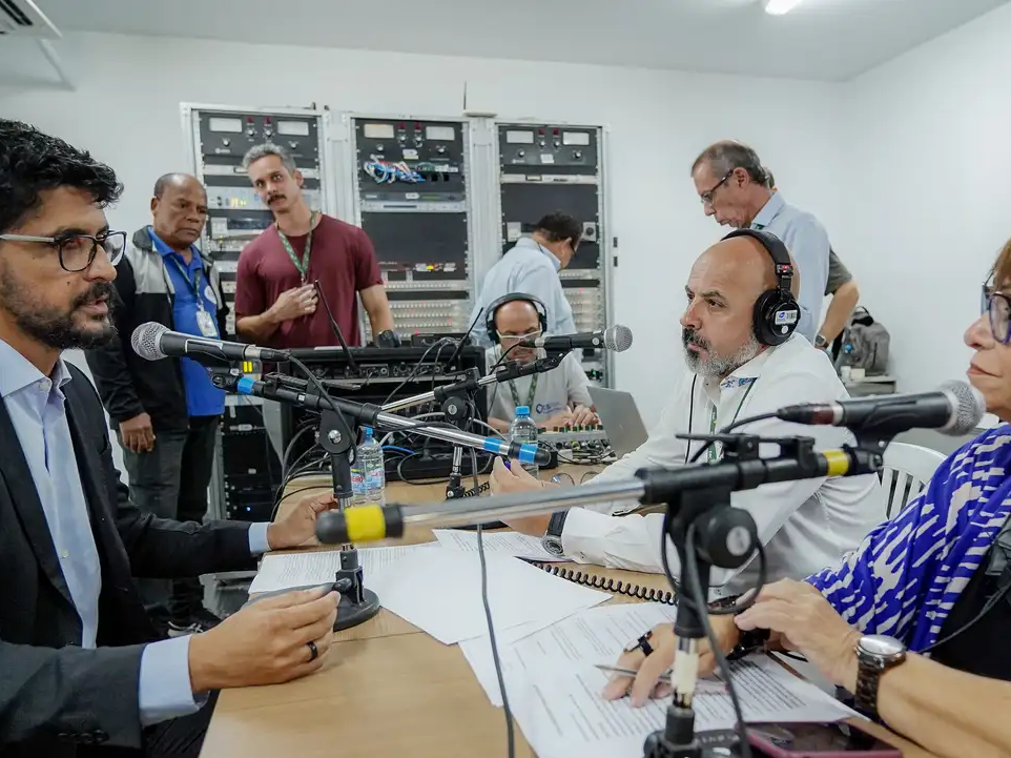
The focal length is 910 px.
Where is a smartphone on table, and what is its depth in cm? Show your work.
Pixel: (821, 744)
Endpoints: (746, 734), (902, 753)
Size in the image = sqrt((902 - 746)**2 + (753 - 734)**2) = 157 px
Physical size ~ 12.2 cm
Distance = focal length * physical size / size in the image = 910 * 12.2 / 157 = 70.7 cm
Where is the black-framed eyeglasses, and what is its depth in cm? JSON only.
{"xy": [76, 246], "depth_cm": 105.5}
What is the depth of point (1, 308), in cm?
102.1
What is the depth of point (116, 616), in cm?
109.2
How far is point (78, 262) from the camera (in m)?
1.058
